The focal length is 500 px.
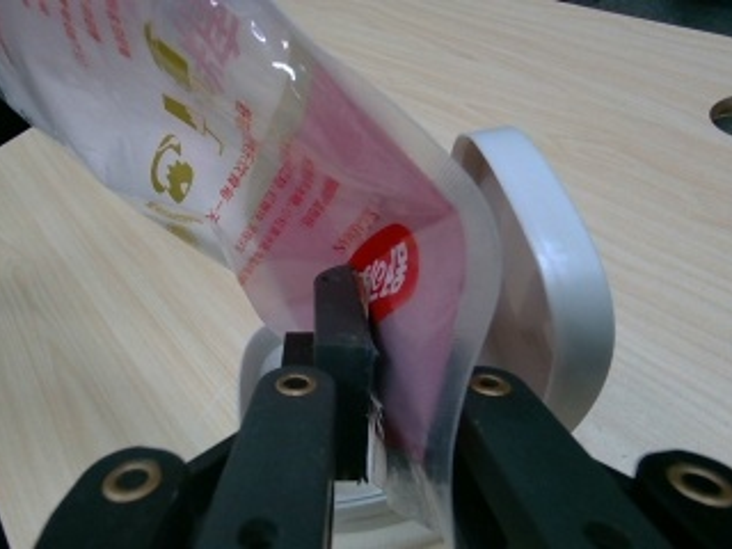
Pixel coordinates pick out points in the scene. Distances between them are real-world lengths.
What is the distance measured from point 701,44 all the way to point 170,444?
0.486 metres

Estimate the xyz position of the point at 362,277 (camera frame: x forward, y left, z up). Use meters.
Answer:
(0.108, 0.001, -0.001)

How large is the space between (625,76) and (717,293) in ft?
0.669

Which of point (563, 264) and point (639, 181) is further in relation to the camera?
point (639, 181)

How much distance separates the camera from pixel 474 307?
0.072 metres

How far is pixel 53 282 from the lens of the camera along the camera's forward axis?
368 millimetres

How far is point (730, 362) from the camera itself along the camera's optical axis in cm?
26.1

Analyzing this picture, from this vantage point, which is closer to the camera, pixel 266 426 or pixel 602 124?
pixel 266 426

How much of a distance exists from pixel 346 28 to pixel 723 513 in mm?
549

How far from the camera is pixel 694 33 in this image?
0.422 meters

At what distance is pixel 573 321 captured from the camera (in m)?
0.097

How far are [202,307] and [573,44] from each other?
377 mm

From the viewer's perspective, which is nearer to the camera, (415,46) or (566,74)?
(566,74)

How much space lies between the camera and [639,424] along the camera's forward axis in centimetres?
25.0

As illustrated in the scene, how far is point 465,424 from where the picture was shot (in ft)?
0.225

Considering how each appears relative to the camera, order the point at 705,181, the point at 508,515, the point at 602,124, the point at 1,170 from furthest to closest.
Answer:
the point at 1,170, the point at 602,124, the point at 705,181, the point at 508,515

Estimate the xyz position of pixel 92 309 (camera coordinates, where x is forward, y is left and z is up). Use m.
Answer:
(0.345, 0.199, -0.026)

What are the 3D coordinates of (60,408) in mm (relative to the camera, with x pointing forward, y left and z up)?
(299, 194, -86)

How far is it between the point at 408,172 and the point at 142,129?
9.9 cm

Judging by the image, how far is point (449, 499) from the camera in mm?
70

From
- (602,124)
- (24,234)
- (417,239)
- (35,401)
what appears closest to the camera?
(417,239)

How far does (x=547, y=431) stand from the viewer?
6.5cm

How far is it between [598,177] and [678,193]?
0.046 m
